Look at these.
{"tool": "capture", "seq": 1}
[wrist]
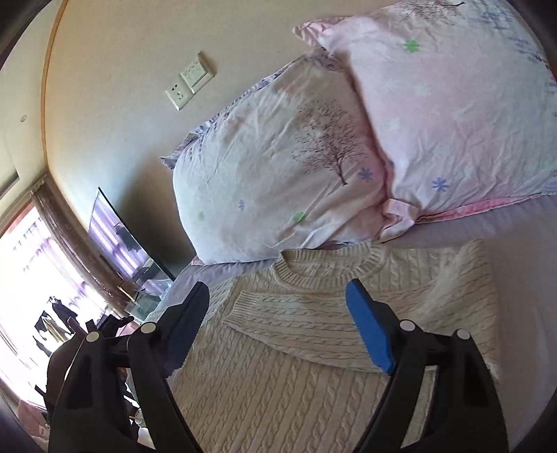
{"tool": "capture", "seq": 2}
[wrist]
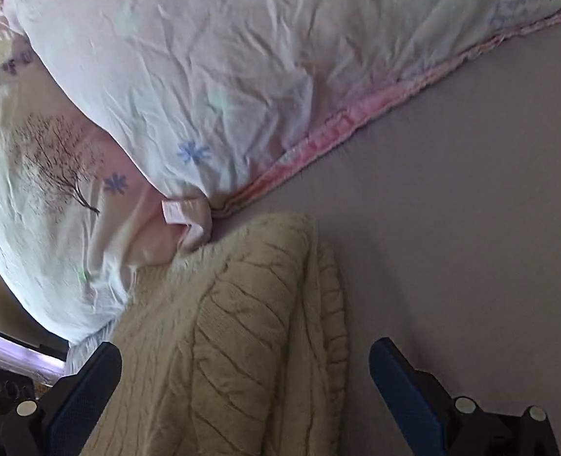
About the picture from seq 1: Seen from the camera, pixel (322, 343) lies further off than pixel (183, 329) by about 15.8 cm.
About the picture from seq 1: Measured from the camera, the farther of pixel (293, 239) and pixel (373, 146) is pixel (293, 239).
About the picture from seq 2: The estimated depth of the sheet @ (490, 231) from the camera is 10.8 cm.
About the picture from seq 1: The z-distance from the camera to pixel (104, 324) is 34.5 cm.
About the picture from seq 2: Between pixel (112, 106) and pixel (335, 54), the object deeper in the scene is pixel (112, 106).
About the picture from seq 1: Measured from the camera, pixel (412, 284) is 22.3 cm away.
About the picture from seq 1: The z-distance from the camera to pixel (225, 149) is 38.5 cm.
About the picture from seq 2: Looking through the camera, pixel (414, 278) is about 12.7 cm away.
